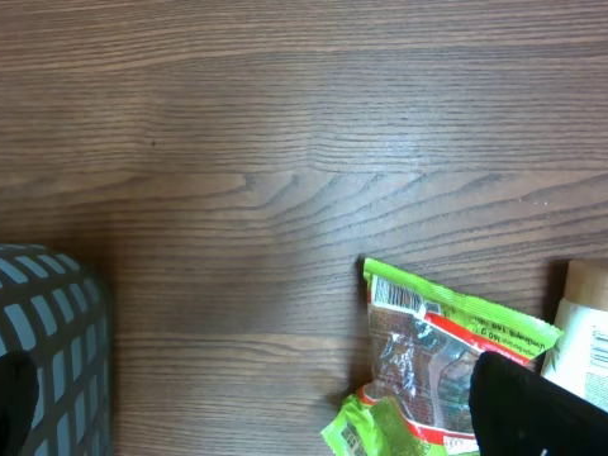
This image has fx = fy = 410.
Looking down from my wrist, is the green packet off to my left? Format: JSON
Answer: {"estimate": false}
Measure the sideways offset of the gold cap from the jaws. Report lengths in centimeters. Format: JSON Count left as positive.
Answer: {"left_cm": -23.2}
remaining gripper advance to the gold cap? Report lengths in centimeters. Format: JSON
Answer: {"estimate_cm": 14.9}
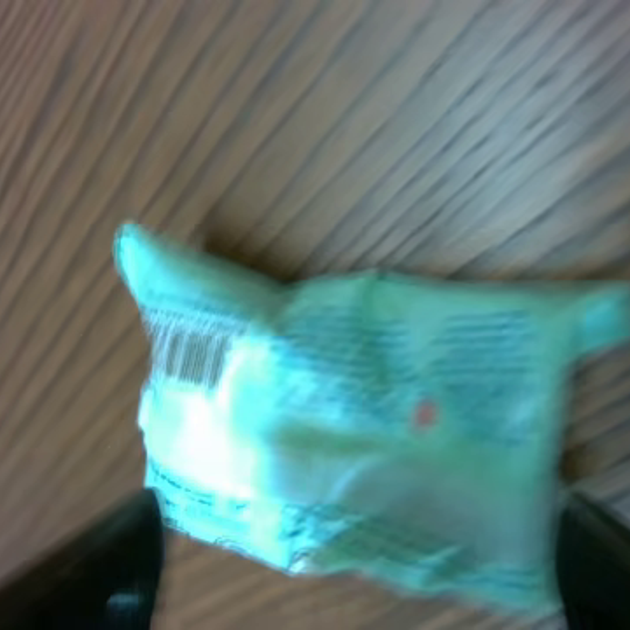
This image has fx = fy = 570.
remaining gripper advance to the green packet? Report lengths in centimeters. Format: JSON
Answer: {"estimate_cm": 3.4}
